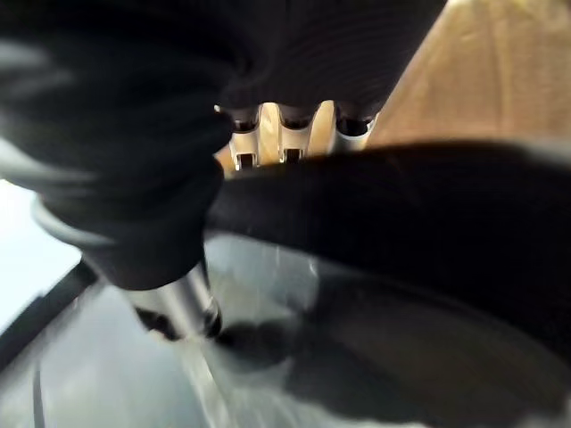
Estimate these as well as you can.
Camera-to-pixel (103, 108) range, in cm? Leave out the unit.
4.2

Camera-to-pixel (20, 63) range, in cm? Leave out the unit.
3.6

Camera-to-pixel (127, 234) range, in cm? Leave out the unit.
6.2

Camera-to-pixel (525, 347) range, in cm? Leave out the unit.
10.8

